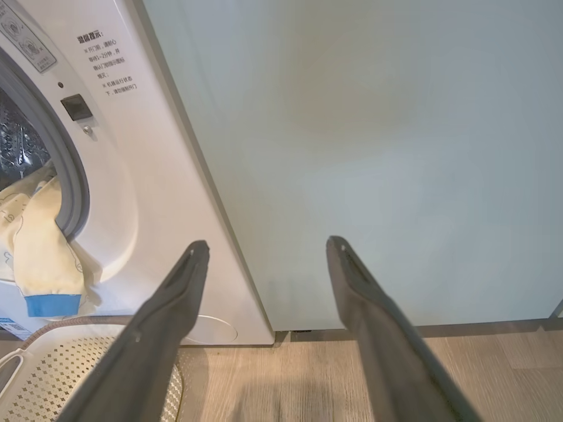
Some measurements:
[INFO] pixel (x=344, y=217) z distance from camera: 0.31 metres
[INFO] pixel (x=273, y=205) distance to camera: 0.30 metres
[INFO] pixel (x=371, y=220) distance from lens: 0.31 metres
